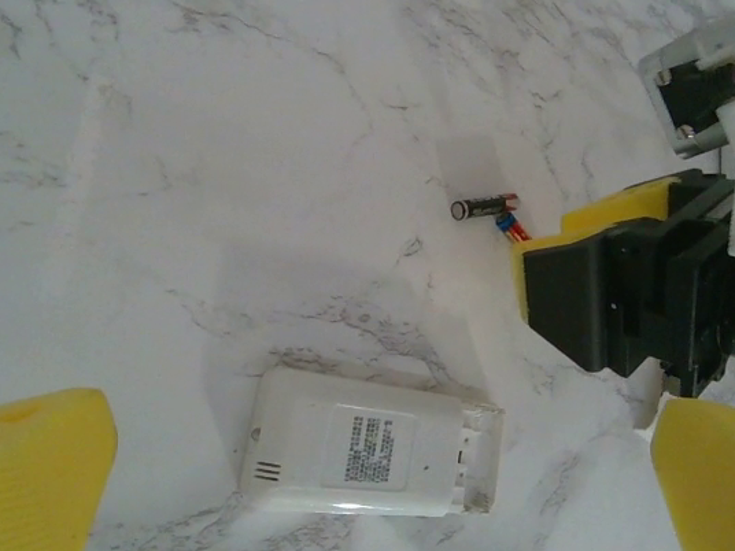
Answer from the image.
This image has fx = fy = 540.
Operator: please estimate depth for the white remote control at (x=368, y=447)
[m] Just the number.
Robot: 0.223
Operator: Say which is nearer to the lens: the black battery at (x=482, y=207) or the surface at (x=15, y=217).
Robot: surface at (x=15, y=217)
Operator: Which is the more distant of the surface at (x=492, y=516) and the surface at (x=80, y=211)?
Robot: surface at (x=492, y=516)
